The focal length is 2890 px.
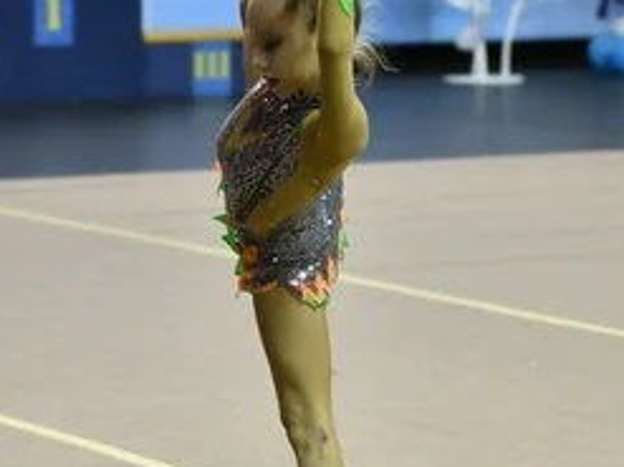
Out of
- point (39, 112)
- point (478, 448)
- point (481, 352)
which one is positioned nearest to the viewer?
point (478, 448)

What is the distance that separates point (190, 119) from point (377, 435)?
345 inches

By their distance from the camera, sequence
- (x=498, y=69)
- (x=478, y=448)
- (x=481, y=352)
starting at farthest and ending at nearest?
(x=498, y=69) → (x=481, y=352) → (x=478, y=448)

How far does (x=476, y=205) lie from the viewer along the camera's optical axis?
11608 millimetres

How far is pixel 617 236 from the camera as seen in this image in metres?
10.6

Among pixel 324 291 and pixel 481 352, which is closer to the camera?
pixel 324 291

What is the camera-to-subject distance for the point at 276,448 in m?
6.85

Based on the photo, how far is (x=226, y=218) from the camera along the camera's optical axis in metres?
5.08

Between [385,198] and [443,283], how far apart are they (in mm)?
2490

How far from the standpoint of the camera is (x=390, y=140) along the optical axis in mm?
14513

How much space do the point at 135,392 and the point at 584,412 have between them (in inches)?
46.9

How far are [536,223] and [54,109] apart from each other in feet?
18.6

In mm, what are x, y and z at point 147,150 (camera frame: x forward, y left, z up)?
(13960, 794, 403)

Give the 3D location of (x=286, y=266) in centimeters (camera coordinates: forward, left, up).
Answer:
(498, 4, -6)

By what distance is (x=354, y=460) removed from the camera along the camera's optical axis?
265 inches

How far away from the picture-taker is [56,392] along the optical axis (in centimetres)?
755

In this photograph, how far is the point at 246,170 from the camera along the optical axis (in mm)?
4953

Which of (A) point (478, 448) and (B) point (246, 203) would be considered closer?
(B) point (246, 203)

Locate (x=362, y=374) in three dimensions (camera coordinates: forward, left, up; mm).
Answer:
(7846, -137, -384)

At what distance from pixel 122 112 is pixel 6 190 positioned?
13.0 ft

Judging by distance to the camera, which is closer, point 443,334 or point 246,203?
point 246,203

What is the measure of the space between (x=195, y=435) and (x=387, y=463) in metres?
0.55

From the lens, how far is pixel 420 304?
29.8 feet
